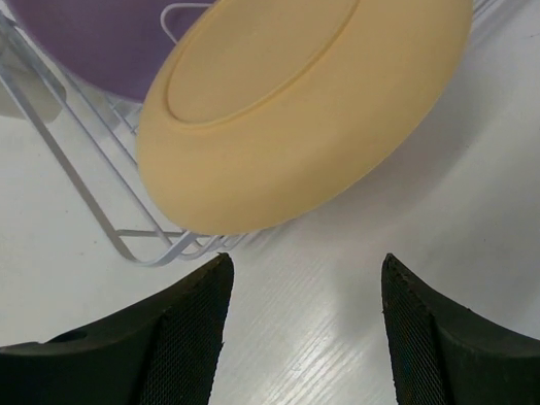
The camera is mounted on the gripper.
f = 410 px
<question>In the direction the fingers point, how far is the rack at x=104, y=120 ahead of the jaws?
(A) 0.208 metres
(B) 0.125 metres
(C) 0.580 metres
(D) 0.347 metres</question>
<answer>(A) 0.208 metres</answer>
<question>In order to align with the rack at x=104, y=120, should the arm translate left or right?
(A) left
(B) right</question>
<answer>(A) left</answer>
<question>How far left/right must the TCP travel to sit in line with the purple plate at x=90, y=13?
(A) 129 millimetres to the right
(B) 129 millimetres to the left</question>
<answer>(B) 129 millimetres to the left</answer>
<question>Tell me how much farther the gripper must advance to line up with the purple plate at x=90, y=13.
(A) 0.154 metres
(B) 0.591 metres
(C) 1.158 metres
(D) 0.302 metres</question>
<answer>(A) 0.154 metres</answer>
